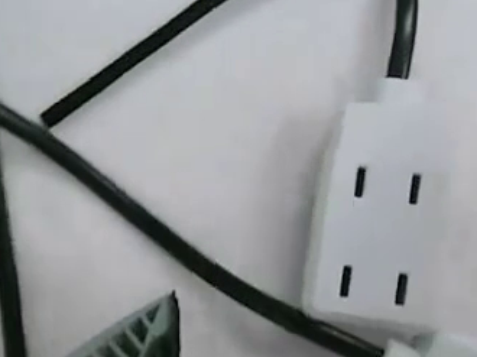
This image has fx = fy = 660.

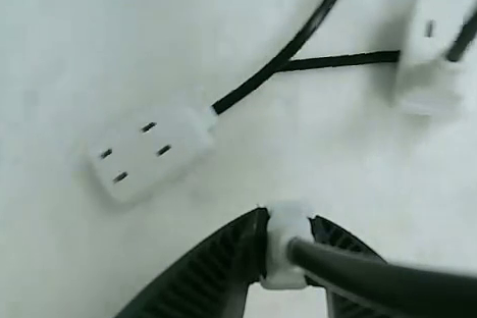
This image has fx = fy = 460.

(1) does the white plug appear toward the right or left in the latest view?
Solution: Left.
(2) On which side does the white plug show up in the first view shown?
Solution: Right.
